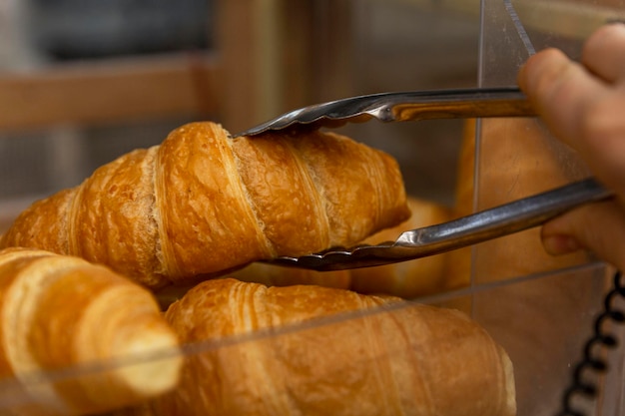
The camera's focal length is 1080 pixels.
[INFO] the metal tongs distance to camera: 14.1 inches
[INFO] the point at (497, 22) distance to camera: 15.9 inches
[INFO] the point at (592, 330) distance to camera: 15.3 inches
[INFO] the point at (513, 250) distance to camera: 15.9 inches
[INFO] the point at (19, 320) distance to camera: 12.6 inches
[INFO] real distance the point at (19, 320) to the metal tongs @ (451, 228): 5.5 inches
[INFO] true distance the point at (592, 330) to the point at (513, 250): 1.6 inches
